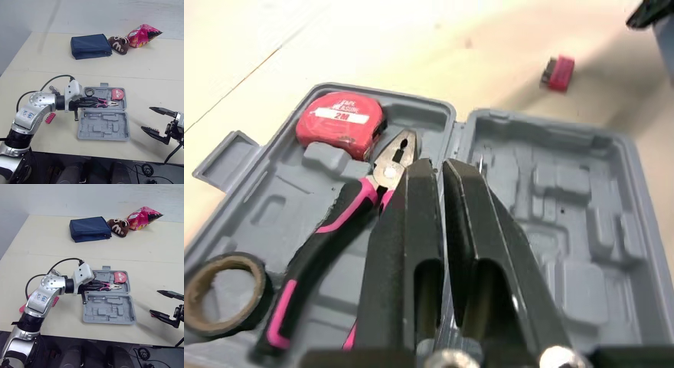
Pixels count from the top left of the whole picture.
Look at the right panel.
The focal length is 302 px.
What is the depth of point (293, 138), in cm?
21.8
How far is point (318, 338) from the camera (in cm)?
14.4
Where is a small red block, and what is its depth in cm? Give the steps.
Pixel: (559, 73)
Opposite edges: (545, 69), (570, 76)
Size in pixels = sqrt((570 - 545)**2 + (76 - 69)**2) = 26 px
Physical size ~ 2.6 cm
Depth = focal length * physical size / size in pixels = 302 * 2.6 / 26 = 30.2 cm
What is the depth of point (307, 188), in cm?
20.5
